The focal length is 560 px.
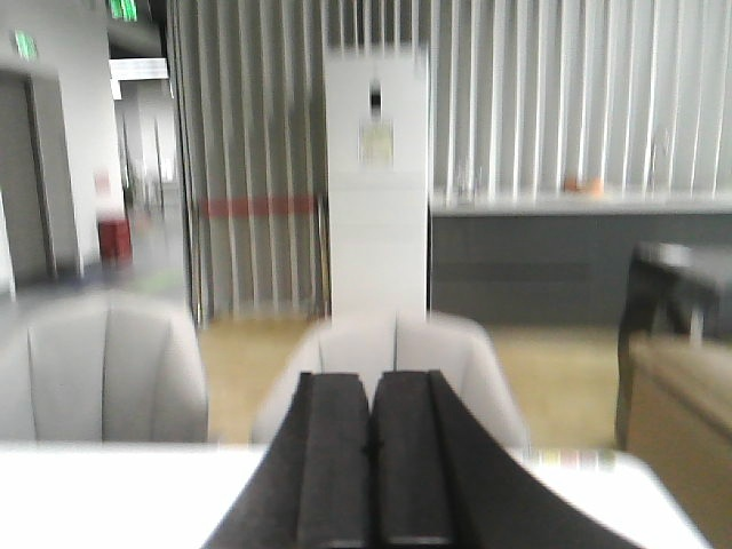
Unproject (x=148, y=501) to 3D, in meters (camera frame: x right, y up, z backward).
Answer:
(-0.294, -0.330, -0.781)

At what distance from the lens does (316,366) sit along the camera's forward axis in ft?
3.458

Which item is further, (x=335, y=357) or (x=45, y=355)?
(x=45, y=355)

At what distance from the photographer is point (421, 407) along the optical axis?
10.6cm

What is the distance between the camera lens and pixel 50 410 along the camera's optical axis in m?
1.171

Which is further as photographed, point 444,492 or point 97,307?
point 97,307

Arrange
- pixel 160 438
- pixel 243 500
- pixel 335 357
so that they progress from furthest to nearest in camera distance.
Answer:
pixel 160 438 → pixel 335 357 → pixel 243 500

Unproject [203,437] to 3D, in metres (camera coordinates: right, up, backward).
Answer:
(-0.307, -0.339, -1.090)

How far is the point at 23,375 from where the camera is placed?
115.6 cm

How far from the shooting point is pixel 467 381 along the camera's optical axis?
1.005m

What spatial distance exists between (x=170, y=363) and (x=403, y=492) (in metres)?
1.147

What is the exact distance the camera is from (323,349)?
1.070 meters

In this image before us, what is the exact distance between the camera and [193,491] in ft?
2.641

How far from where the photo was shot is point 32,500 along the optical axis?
0.788 meters

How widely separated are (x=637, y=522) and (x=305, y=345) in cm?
60.7

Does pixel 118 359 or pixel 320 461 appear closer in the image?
pixel 320 461

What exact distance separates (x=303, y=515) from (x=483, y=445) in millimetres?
31

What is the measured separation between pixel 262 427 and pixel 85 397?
18.09 inches

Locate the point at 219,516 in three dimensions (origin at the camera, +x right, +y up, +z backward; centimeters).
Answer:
(-18.9, -33.6, -74.8)

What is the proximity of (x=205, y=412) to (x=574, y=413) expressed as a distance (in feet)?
6.522

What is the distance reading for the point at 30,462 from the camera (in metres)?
0.887

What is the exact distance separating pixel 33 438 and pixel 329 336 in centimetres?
64.5

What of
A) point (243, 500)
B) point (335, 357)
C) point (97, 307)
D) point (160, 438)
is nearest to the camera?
point (243, 500)
